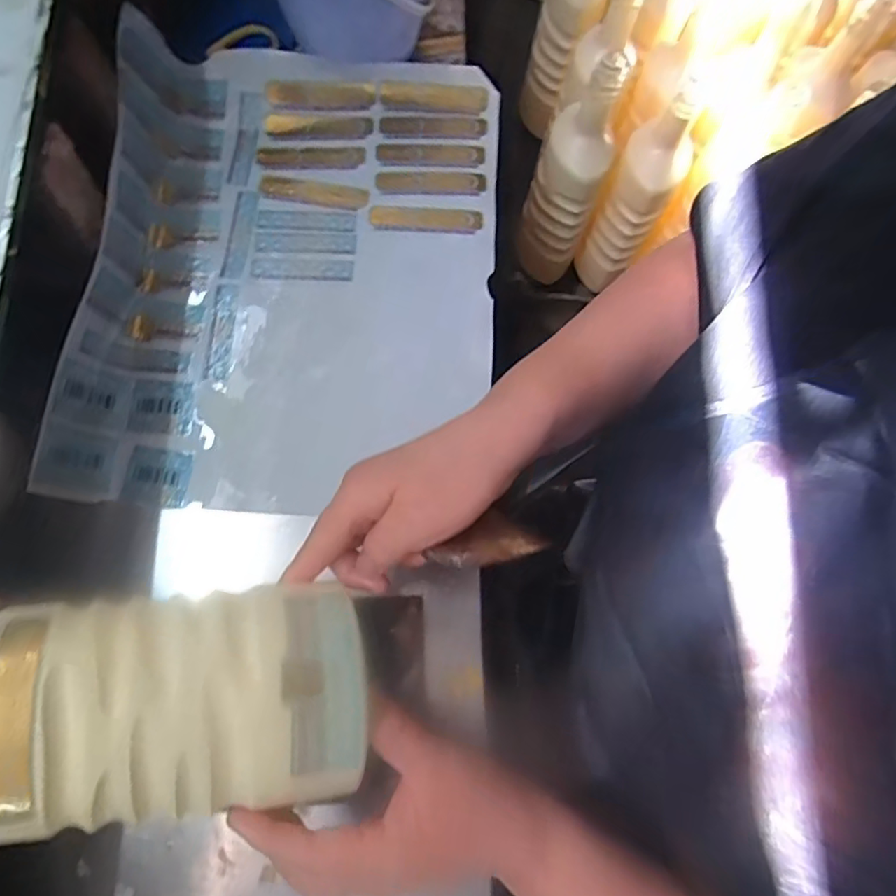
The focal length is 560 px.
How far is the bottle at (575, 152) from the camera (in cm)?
62.6
